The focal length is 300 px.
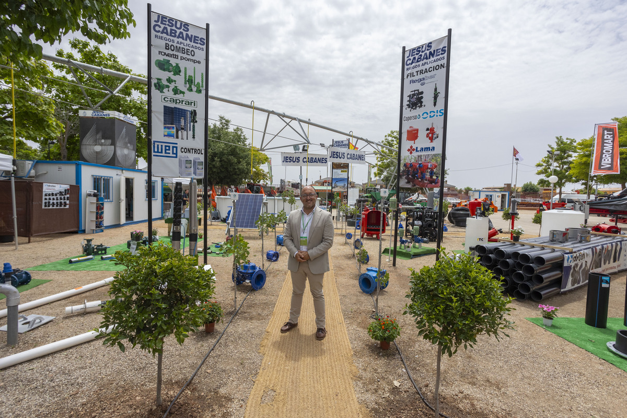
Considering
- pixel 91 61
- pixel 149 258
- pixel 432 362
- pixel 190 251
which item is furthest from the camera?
pixel 91 61

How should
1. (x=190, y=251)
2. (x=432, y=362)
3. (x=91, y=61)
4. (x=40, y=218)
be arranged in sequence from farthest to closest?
(x=91, y=61)
(x=40, y=218)
(x=190, y=251)
(x=432, y=362)

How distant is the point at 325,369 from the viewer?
124 inches

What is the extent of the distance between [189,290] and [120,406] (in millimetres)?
1183

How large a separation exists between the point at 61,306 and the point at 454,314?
18.7ft

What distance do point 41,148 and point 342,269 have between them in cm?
3304

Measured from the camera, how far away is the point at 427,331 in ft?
7.94

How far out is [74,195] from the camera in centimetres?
1189

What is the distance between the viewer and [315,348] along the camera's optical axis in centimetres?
360

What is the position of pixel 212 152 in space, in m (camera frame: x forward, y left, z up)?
(32.22, 10.75, 6.00)

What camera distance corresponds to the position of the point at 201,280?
251cm

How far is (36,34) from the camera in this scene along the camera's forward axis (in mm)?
3555

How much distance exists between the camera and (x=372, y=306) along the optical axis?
5.20 meters

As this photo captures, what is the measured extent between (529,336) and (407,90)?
216 inches

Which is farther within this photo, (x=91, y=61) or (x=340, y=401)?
(x=91, y=61)

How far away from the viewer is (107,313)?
2236 millimetres

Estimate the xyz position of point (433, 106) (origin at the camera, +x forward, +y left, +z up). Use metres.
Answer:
(6.62, -2.64, 2.25)

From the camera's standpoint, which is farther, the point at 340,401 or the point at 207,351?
the point at 207,351

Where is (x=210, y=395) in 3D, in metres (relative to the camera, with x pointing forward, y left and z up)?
(2.71, 0.93, -1.68)

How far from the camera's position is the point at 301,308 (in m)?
4.98

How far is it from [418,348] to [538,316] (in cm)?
272

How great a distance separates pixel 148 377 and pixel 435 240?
1181 centimetres

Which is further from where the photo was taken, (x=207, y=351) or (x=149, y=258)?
(x=207, y=351)
